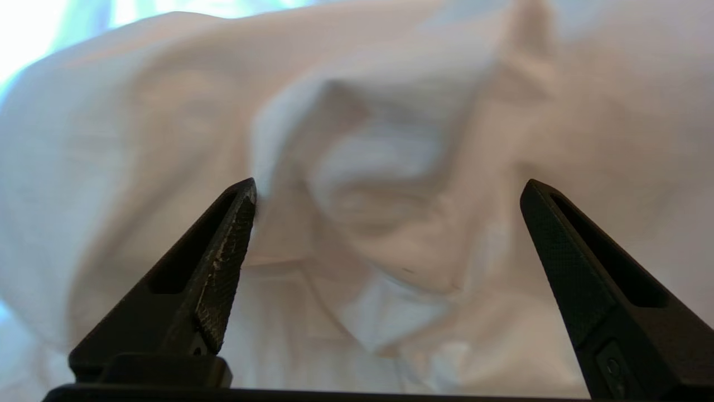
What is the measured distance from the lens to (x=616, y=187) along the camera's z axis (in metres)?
0.155

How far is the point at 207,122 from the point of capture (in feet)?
0.450

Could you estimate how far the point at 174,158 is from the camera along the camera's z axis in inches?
5.37
